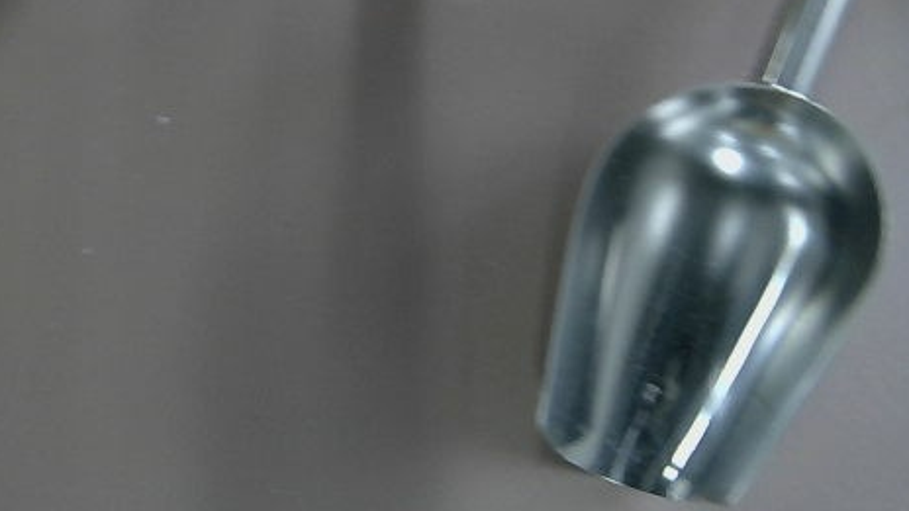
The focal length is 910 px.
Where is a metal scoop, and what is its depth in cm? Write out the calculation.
Location: (725, 245)
Endpoints: (654, 106), (880, 215)
Size in the image = √((880 − 654)² + (215 − 106)²) = 251 px
True size ≈ 8.0 cm
Distance from the camera = focal length × true size / size in the image = 910 × 8.0 / 251 = 29.0 cm
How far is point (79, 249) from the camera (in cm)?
34.9
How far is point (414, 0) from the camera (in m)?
0.355
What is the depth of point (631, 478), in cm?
31.4
